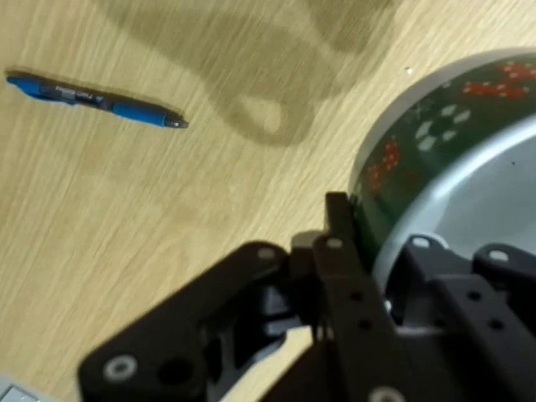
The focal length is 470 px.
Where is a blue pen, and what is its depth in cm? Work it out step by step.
Position in the image: (96, 100)
Endpoints: (5, 79), (187, 124)
Size in the image = sqrt((187 - 5)^2 + (124 - 79)^2) = 187 px
Physical size: about 14.1 cm
Depth = focal length * physical size / size in the image = 470 * 14.1 / 187 = 35.4 cm
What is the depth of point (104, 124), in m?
0.349
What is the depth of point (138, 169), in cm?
36.1
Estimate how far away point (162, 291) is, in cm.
41.7
